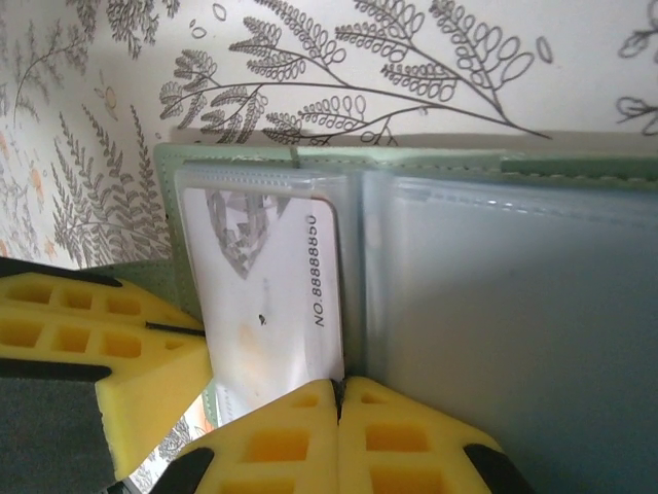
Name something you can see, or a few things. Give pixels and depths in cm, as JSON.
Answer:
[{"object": "pale grey card", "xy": [261, 308], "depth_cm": 10.0}]

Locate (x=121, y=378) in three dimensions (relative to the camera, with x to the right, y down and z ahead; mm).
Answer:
(-52, 32, 98)

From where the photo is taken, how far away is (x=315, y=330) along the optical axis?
90mm

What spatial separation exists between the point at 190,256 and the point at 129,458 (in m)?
0.056

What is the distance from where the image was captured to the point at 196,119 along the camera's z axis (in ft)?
0.376

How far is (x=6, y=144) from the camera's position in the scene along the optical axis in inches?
9.97

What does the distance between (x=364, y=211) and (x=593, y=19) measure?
4.5cm

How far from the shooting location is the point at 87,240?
200 mm

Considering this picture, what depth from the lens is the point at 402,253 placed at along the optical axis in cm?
7.6

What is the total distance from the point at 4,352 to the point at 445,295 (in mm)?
98

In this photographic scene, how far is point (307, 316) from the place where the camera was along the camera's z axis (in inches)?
3.55

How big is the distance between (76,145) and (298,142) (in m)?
0.140

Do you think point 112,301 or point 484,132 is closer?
point 484,132

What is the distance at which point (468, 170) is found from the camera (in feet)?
0.222

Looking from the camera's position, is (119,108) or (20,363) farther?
(119,108)

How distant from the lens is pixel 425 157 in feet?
0.238

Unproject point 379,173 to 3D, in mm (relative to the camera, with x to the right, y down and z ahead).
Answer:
(9, -14, 76)

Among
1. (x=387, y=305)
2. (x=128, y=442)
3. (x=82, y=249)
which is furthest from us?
(x=82, y=249)
